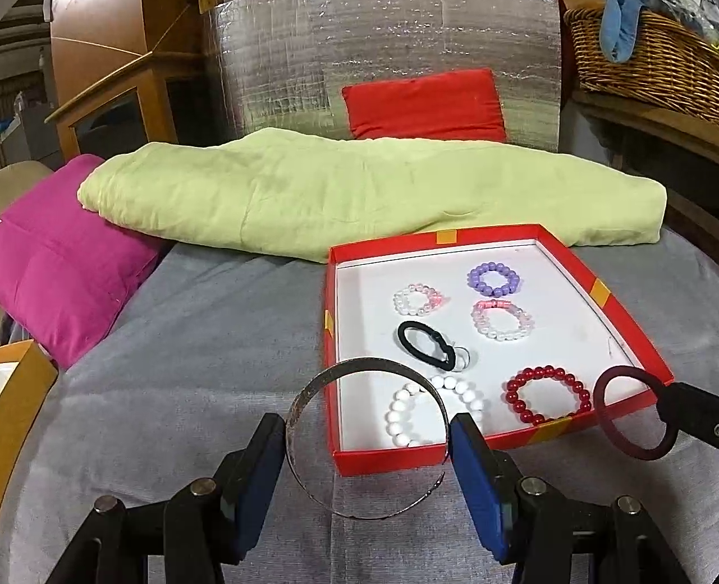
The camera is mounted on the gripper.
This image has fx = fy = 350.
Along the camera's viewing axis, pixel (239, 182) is 410mm out.
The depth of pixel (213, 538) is 58mm.
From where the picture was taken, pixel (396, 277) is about 372mm away.
